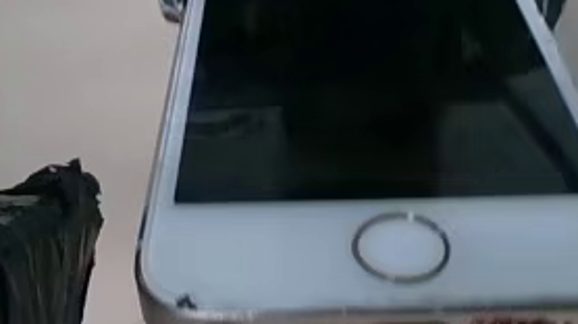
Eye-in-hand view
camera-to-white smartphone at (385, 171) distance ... 107 millimetres
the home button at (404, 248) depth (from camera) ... 96 millimetres
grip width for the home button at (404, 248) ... 11 millimetres
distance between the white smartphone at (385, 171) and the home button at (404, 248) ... 14 millimetres
